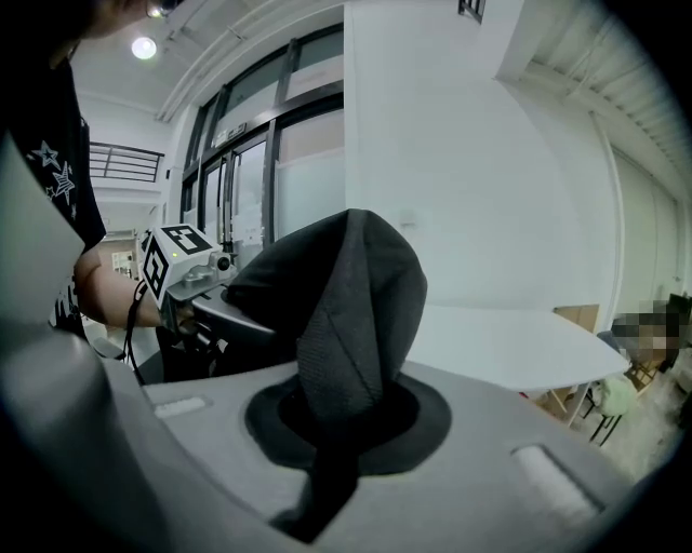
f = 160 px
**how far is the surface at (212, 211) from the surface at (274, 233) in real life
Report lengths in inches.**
53.0 in

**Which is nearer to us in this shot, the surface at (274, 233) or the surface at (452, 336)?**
the surface at (452, 336)

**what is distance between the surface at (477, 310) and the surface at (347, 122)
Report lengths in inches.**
55.0 in

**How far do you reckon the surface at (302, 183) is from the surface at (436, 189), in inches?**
46.1 in

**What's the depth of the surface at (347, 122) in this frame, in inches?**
33.9 in

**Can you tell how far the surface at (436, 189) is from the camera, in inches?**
31.3 in

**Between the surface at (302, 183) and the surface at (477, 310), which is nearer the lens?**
the surface at (477, 310)

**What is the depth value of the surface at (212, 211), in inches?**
73.7 in

